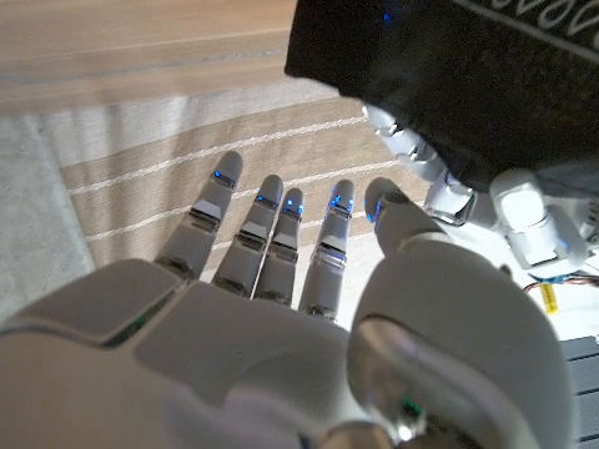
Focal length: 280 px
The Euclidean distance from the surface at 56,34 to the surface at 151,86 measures 26 centimetres.
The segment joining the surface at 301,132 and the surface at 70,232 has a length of 58 centimetres.
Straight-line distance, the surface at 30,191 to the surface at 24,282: 17 centimetres.
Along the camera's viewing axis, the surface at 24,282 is 54 centimetres out.
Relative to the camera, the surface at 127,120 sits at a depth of 62 centimetres.
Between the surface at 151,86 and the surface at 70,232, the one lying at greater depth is the surface at 70,232.
